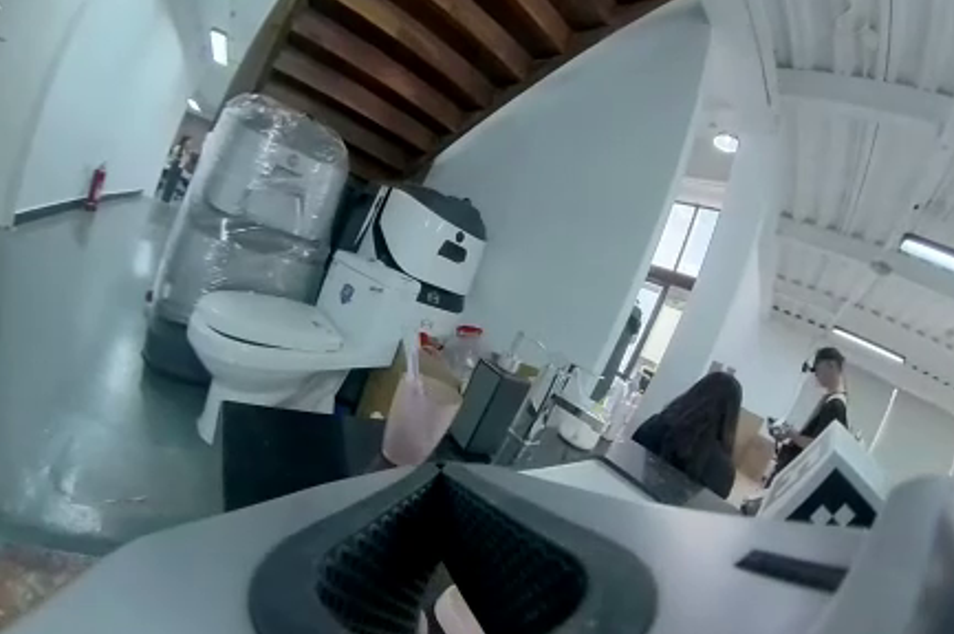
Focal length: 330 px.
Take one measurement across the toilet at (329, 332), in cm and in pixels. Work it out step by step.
Physical span ≈ 66.3 cm
Opposite edges: (211, 371), (415, 305)
Apparent span = √((415 - 211)² + (371 - 305)²) = 214 px
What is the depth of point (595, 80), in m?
1.442
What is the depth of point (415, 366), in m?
0.348
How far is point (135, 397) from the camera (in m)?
0.875
